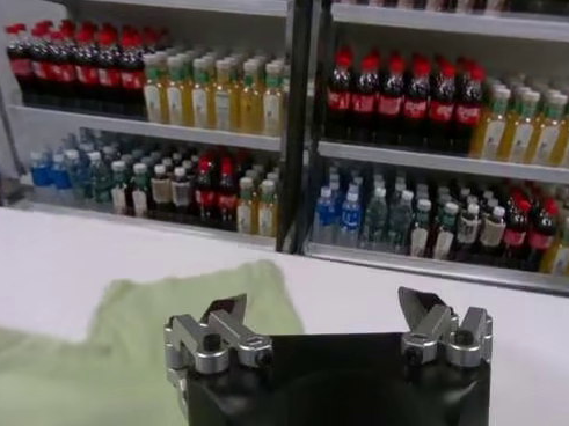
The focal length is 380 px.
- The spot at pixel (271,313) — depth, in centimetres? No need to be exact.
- The spot at pixel (271,313) sits about 36 centimetres away.
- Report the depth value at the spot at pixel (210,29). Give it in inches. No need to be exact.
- Roughly 53 inches from the viewpoint.
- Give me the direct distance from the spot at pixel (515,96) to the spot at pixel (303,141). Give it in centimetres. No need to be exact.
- Close to 59 centimetres.
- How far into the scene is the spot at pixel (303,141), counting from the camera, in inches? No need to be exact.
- Looks like 42 inches.
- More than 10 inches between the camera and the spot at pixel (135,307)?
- yes
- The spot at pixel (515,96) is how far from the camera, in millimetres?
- The spot at pixel (515,96) sits about 990 millimetres away.
